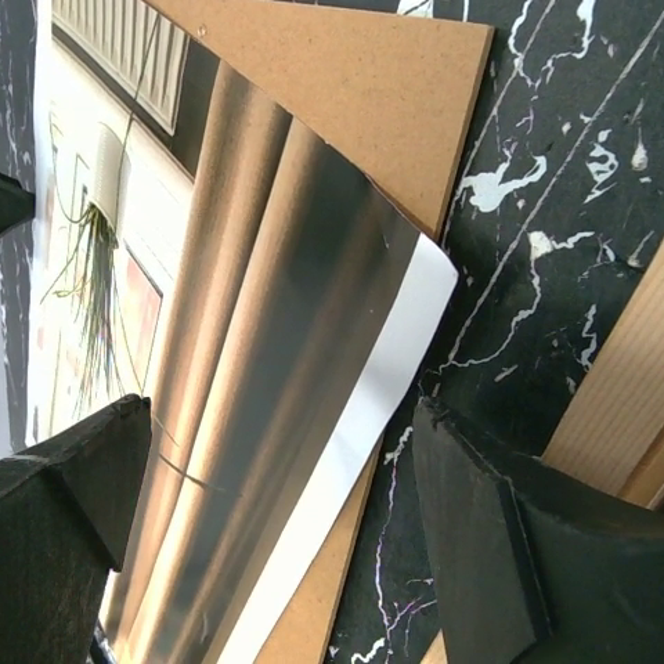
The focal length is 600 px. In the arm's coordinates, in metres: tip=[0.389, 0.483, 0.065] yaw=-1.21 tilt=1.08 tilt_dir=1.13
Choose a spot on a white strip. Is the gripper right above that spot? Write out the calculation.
White strip: pixel (430, 275)
Where the gripper would land: (380, 384)
Offset right in the picture ≈ 0.017 m
Offset up in the picture ≈ 0.032 m
Picture right, in the arm's axes = (cos(yaw), sin(yaw)) = (cos(-1.21), sin(-1.21)) = (0.353, -0.936)
Picture up, in the arm's axes = (-sin(yaw), cos(yaw)) = (0.936, 0.353)
Move = offset right × picture right + offset up × picture up = 0.017 × (0.353, -0.936) + 0.032 × (0.936, 0.353) = (0.036, -0.005) m
Goal = tip + move = (0.389, 0.483) + (0.036, -0.005) = (0.425, 0.478) m
Length of the move = √(0.036² + (-0.005)²) = 0.036 m
Lined up (within 0.02 m)? 0.036 ≥ 0.02, so no
